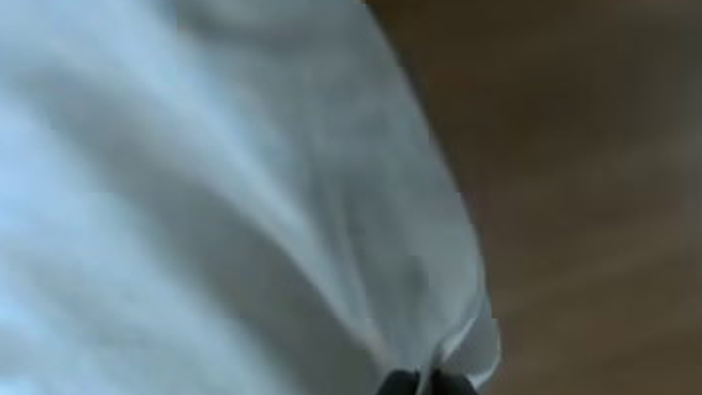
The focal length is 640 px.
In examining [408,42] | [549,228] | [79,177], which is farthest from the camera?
[79,177]

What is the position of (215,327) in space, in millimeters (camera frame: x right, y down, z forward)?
(-51, 50, 255)

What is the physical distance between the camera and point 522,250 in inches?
8.73

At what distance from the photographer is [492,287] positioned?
230 mm

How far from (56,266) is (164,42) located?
10.1 cm

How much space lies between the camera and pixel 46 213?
24.6 cm

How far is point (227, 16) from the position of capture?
204mm

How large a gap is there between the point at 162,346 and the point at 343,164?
110mm

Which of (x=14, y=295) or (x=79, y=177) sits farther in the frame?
(x=14, y=295)

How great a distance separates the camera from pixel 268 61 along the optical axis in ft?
0.681

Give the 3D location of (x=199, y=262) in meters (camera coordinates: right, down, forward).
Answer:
(-0.055, 0.024, 0.246)

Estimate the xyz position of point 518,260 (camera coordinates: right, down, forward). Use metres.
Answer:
(0.060, 0.022, 0.224)

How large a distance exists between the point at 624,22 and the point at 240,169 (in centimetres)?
13.5

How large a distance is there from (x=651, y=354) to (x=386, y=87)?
0.468 feet

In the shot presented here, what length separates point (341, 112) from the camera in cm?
21.0

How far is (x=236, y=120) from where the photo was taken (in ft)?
0.716

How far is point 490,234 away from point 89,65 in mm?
147

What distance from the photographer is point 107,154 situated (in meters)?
0.234

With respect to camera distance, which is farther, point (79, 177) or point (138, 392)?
point (138, 392)

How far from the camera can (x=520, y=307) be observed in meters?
0.232

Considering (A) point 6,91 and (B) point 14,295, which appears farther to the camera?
(B) point 14,295

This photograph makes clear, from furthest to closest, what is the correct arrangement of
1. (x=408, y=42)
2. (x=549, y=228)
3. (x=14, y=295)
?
1. (x=14, y=295)
2. (x=549, y=228)
3. (x=408, y=42)

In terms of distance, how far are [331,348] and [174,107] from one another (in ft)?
0.355
